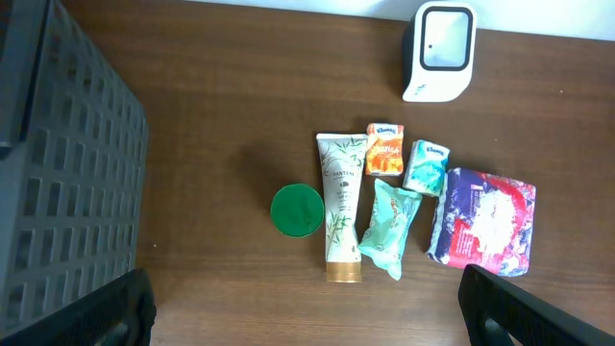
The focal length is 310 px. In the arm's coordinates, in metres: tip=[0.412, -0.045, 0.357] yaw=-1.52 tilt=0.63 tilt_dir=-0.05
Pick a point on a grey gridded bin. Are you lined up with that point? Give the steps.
Grey gridded bin: at (73, 142)
Going straight down, the gripper lands at: (289, 239)
Offset right in the picture ≈ -0.193 m
Offset up in the picture ≈ 0.088 m
Picture right, in the arm's axes = (cos(yaw), sin(yaw)) = (cos(-1.52), sin(-1.52)) = (0.051, -0.999)
Picture up, in the arm's axes = (-sin(yaw), cos(yaw)) = (0.999, 0.051)
Move = offset right × picture right + offset up × picture up = -0.193 × (0.051, -0.999) + 0.088 × (0.999, 0.051) = (0.078, 0.197) m
Goal = tip + move = (0.412, -0.045) + (0.078, 0.197) = (0.490, 0.152) m
Distance to move = √(0.078² + 0.197²) = 0.212 m
Lined up (within 0.02 m)? 0.212 ≥ 0.02, so no
